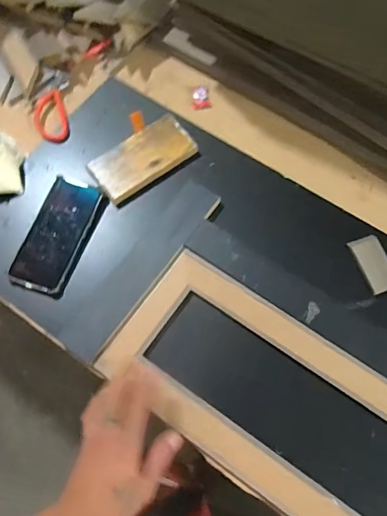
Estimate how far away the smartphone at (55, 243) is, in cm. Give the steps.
Edge pixels: (84, 183), (30, 289)
Physical span across the line of sight ≈ 16.7 cm
Span in pixels = √((84 − 30)² + (289 − 183)²) = 119 px
Focal length ≈ 420 px
Distance from the camera = focal length × physical span ÷ span in pixels = 420 × 16.7 ÷ 119 = 58.9 cm
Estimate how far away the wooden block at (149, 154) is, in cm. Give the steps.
Edge pixels: (98, 186), (185, 130)
Physical span across the line of sight ≈ 15.5 cm
Span in pixels = √((185 − 98)² + (186 − 130)²) = 103 px
Distance from the camera = focal length × physical span ÷ span in pixels = 420 × 15.5 ÷ 103 = 63.2 cm
